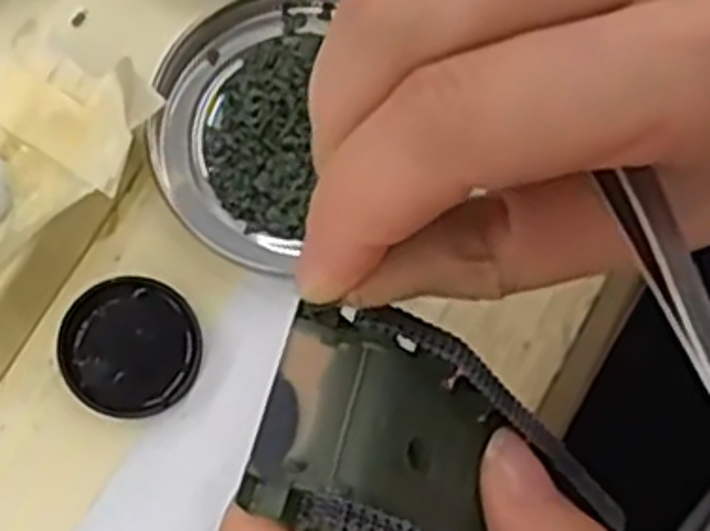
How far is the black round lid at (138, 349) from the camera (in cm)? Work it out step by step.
Opposite edges: (56, 349), (202, 349)
Physical size ~ 3.8 cm
Size in pixels = 202 - 56 = 146 px
Focal length ~ 1070 px
Distance = focal length * physical size / size in pixels = 1070 * 3.8 / 146 = 27.8 cm
